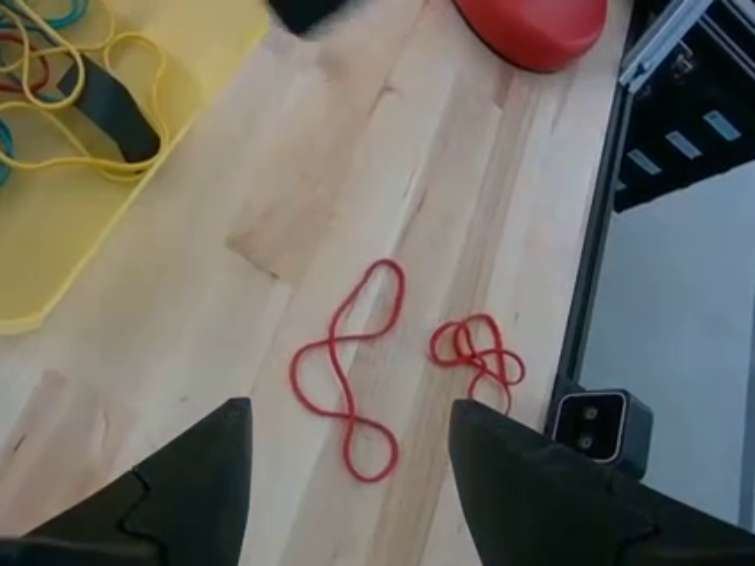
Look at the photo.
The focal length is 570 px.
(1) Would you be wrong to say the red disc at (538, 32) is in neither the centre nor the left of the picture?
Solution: no
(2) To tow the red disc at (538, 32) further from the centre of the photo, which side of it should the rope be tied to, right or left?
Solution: right
